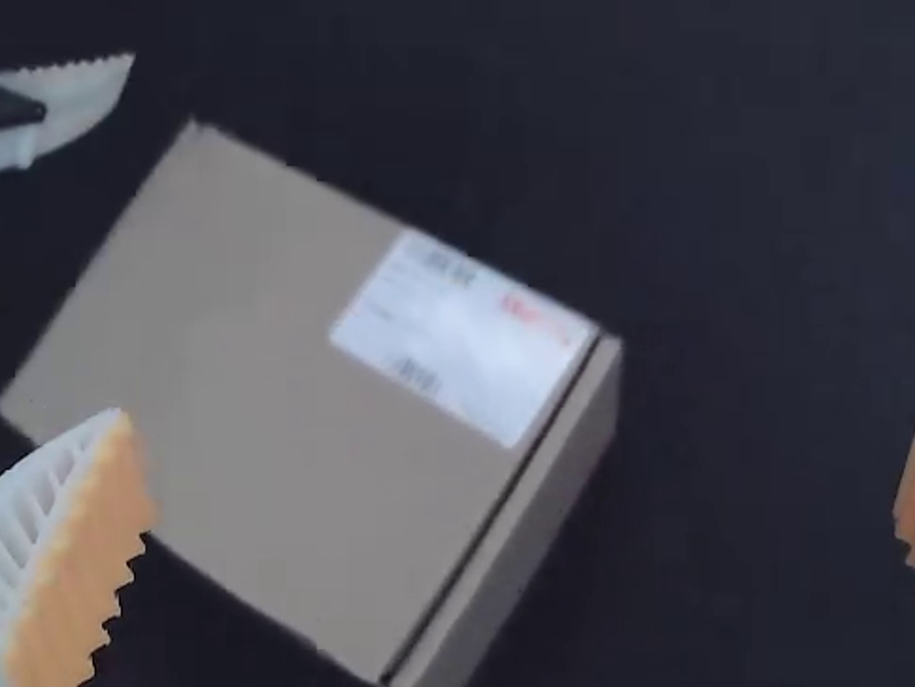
The breadth of the white label at (453, 331) is about 5cm.
In this image, the depth of the white label at (453, 331) is roughly 32cm.
Looking through the camera, the box at (374, 421) is about 30cm away.
End to end, the white label at (453, 331) spans about 7cm.
